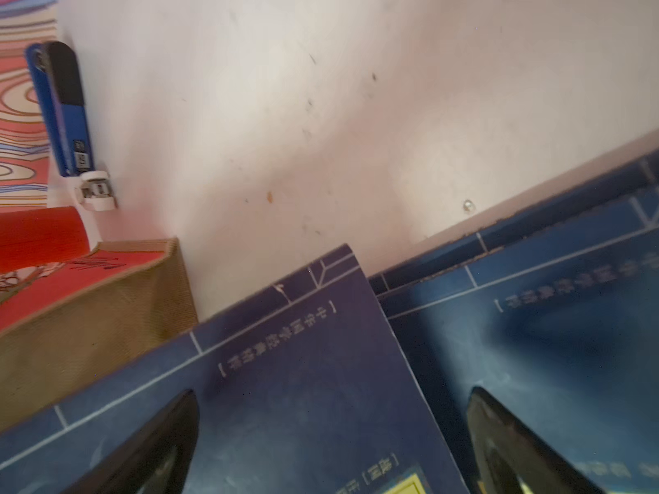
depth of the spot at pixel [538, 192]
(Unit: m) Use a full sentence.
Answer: Seen from the camera, the spot at pixel [538, 192] lies at a depth of 0.106 m.
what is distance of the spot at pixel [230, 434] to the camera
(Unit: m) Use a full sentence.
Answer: The distance between the lens and the spot at pixel [230, 434] is 0.108 m.
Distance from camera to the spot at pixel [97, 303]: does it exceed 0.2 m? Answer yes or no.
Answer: yes
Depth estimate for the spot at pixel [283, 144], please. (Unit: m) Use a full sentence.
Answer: Measured from the camera, the spot at pixel [283, 144] is 0.176 m away.
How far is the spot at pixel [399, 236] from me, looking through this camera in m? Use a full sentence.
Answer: In this image, the depth of the spot at pixel [399, 236] is roughly 0.144 m.
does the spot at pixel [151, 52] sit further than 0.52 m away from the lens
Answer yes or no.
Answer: no
